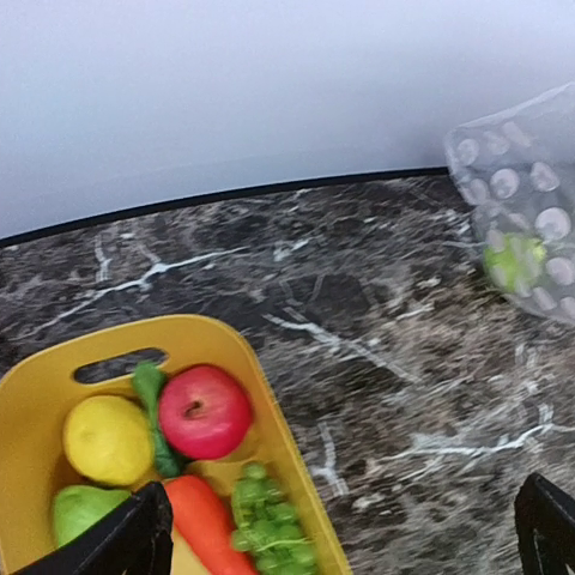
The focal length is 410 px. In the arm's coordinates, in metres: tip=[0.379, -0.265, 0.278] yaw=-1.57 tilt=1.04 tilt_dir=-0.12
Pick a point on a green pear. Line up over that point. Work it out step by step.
Green pear: at (80, 506)
Going straight down, the gripper lands at: (289, 529)
Gap right in the image ~ -0.151 m
Gap up in the image ~ -0.004 m
Image right, in the arm's axes = (cos(yaw), sin(yaw)) = (cos(-1.57), sin(-1.57)) = (0.001, -1.000)
Image up, in the arm's axes = (-sin(yaw), cos(yaw)) = (1.000, 0.001)
Move = gap right * image right + gap up * image up = -0.151 * (0.001, -1.000) + (-0.004) * (1.000, 0.001) = (-0.004, 0.151) m
New position = tip + move = (0.379, -0.265) + (-0.004, 0.151) = (0.375, -0.114) m
Distance to move = sqrt((-0.004)**2 + 0.151**2) = 0.151 m
Lined up already (within 0.02 m)? 0.151 >= 0.02, so no
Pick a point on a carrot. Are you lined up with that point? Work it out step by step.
Carrot: at (204, 524)
Going straight down, the gripper lands at: (289, 529)
Gap right in the image ~ -0.062 m
Gap up in the image ~ 0.000 m
Image right, in the arm's axes = (cos(yaw), sin(yaw)) = (cos(-1.57), sin(-1.57)) = (0.001, -1.000)
Image up, in the arm's axes = (-sin(yaw), cos(yaw)) = (1.000, 0.001)
Move = gap right * image right + gap up * image up = -0.062 * (0.001, -1.000) + 0.000 * (1.000, 0.001) = (0.000, 0.062) m
New position = tip + move = (0.379, -0.265) + (0.000, 0.062) = (0.379, -0.203) m
Distance to move = sqrt(0.000**2 + 0.062**2) = 0.062 m
Lined up (within 0.02 m)? 0.062 >= 0.02, so no
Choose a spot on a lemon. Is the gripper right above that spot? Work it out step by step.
Lemon: at (108, 443)
Going straight down, the gripper lands at: (289, 529)
Gap right in the image ~ -0.136 m
Gap up in the image ~ 0.047 m
Image right, in the arm's axes = (cos(yaw), sin(yaw)) = (cos(-1.57), sin(-1.57)) = (0.001, -1.000)
Image up, in the arm's axes = (-sin(yaw), cos(yaw)) = (1.000, 0.001)
Move = gap right * image right + gap up * image up = -0.136 * (0.001, -1.000) + 0.047 * (1.000, 0.001) = (0.047, 0.136) m
New position = tip + move = (0.379, -0.265) + (0.047, 0.136) = (0.426, -0.129) m
Distance to move = sqrt(0.047**2 + 0.136**2) = 0.144 m
Lined up (within 0.02 m)? 0.144 >= 0.02, so no
